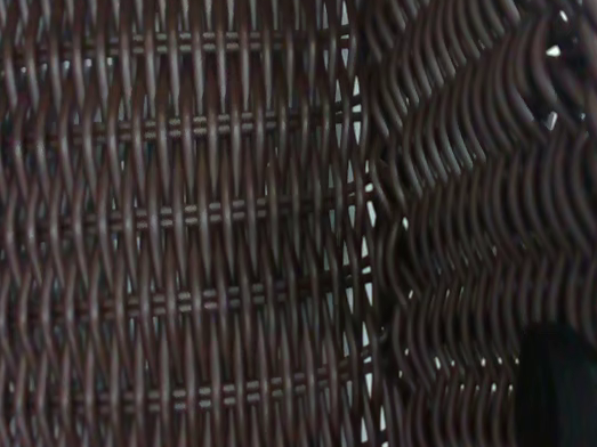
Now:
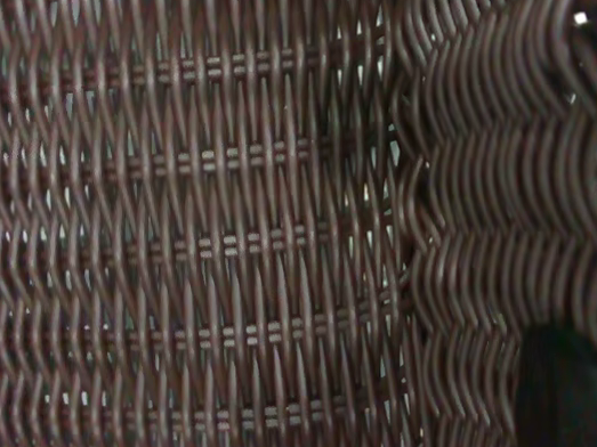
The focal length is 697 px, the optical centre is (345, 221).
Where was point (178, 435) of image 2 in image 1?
out of view
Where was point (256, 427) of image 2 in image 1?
out of view
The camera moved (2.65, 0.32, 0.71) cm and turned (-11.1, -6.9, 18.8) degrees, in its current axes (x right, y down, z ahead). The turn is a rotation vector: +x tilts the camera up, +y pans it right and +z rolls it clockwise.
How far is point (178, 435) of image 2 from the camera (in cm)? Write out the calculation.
In image 1: out of view, so can't triangulate
Depth by eye: about 21.2 cm
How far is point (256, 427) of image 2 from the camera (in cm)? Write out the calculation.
In image 1: out of view, so can't triangulate
Depth by eye: about 21.3 cm
